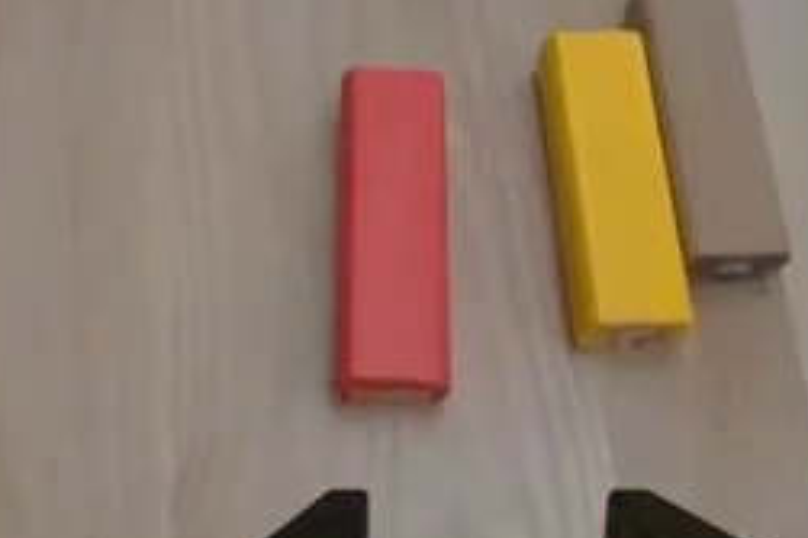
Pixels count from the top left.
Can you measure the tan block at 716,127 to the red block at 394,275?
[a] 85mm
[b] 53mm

a

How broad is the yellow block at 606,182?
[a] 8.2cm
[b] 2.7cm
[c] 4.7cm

b

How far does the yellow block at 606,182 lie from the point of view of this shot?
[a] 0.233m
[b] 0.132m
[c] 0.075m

a

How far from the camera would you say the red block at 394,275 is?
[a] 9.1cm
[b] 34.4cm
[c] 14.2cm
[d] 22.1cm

d

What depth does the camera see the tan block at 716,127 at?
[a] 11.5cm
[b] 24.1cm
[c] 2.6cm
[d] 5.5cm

b

